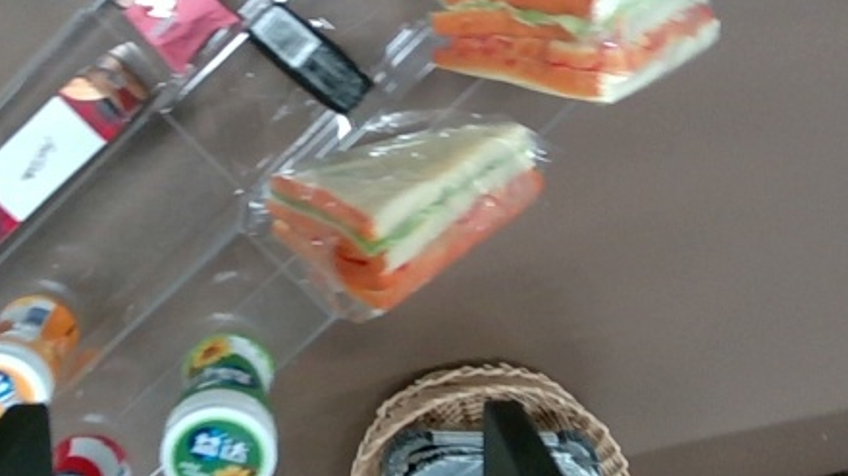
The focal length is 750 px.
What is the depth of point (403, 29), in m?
0.542
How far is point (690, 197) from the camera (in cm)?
58.6
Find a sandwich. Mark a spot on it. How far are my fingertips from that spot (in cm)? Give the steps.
Where the fingertips would meet: at (274, 408), depth ~ 15.5 cm
Sandwich: at (571, 26), depth ~ 30.4 cm
Forward = object depth - fingertip depth = 30.4 - 15.5 = 14.9 cm
Right of the fingertips ~ 11.2 cm
Down from the fingertips ~ -10.6 cm
Distance = sqrt(forward**2 + right**2 + down**2) = sqrt(14.9**2 + 11.2**2 + (-10.6)**2) = 21.4 cm
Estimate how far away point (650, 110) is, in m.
0.570
